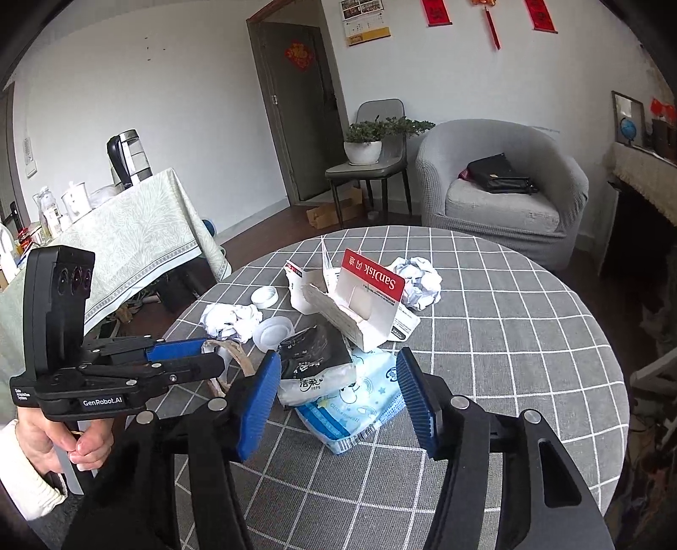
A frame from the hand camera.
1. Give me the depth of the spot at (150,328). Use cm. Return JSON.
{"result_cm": 122}
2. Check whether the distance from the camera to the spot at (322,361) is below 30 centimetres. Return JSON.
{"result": true}
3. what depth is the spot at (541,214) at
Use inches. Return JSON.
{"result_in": 28}
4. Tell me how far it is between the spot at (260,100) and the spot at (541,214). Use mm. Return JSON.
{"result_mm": 2348}
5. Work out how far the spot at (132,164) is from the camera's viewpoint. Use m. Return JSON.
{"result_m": 0.58}
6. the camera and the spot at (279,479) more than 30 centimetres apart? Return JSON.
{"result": false}
